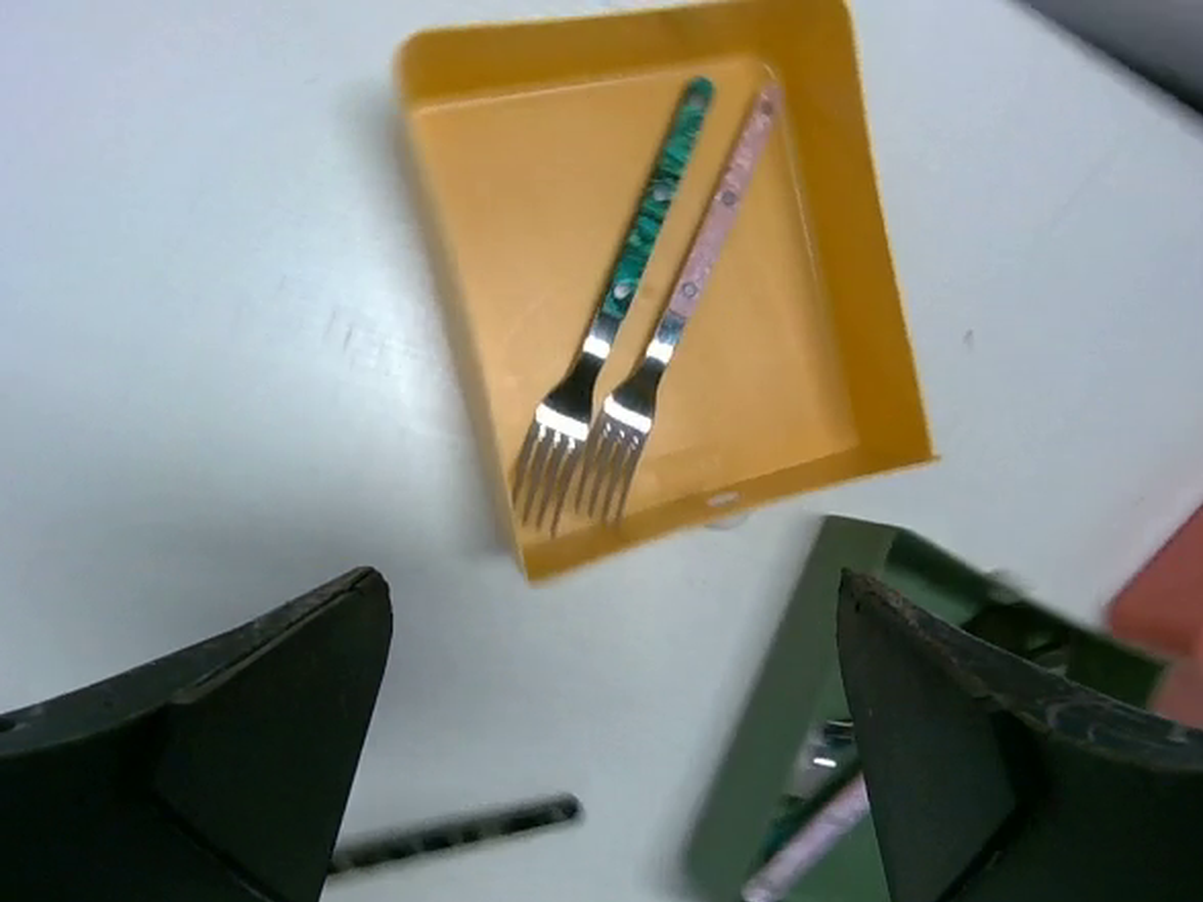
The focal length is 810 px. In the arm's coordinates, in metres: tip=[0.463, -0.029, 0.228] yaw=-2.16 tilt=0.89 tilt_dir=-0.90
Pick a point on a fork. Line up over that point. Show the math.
Fork: at (561, 420)
Spot straight below the gripper: (460, 511)
Offset right in the picture ≈ 0.043 m
Offset up in the picture ≈ 0.041 m
Picture right, in the arm's axes = (cos(yaw), sin(yaw)) = (cos(-2.16), sin(-2.16)) = (-0.556, -0.831)
Picture up, in the arm's axes = (-sin(yaw), cos(yaw)) = (0.831, -0.556)
Move = offset right · picture right + offset up · picture up = 0.043 · (-0.556, -0.831) + 0.041 · (0.831, -0.556) = (0.010, -0.059) m
Target = tip + move = (0.463, -0.029) + (0.010, -0.059) = (0.473, -0.088) m
Distance to move = √(0.010² + (-0.059)²) = 0.060 m
Lined up already (within 0.02 m)? 0.060 ≥ 0.02, so no
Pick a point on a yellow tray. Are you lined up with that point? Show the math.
Yellow tray: at (539, 121)
Spot straight below the gripper: (460, 511)
Offset right in the picture ≈ 0.033 m
Offset up in the picture ≈ 0.167 m
Picture right, in the arm's axes = (cos(yaw), sin(yaw)) = (cos(-2.16), sin(-2.16)) = (-0.556, -0.831)
Picture up, in the arm's axes = (-sin(yaw), cos(yaw)) = (0.831, -0.556)
Move = offset right · picture right + offset up · picture up = 0.033 · (-0.556, -0.831) + 0.167 · (0.831, -0.556) = (0.120, -0.120) m
Target = tip + move = (0.463, -0.029) + (0.120, -0.120) = (0.583, -0.149) m
Distance to move = √(0.120² + (-0.120)²) = 0.170 m
Lined up (within 0.02 m)? 0.170 ≥ 0.02, so no
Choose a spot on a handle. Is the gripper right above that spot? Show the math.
Handle: at (688, 117)
Spot straight below the gripper: (460, 511)
Offset right in the picture ≈ 0.097 m
Offset up in the picture ≈ 0.175 m
Picture right, in the arm's axes = (cos(yaw), sin(yaw)) = (cos(-2.16), sin(-2.16)) = (-0.556, -0.831)
Picture up, in the arm's axes = (-sin(yaw), cos(yaw)) = (0.831, -0.556)
Move = offset right · picture right + offset up · picture up = 0.097 · (-0.556, -0.831) + 0.175 · (0.831, -0.556) = (0.091, -0.178) m
Target = tip + move = (0.463, -0.029) + (0.091, -0.178) = (0.554, -0.207) m
Distance to move = √(0.091² + (-0.178)²) = 0.200 m
Lined up (within 0.02 m)? 0.200 ≥ 0.02, so no
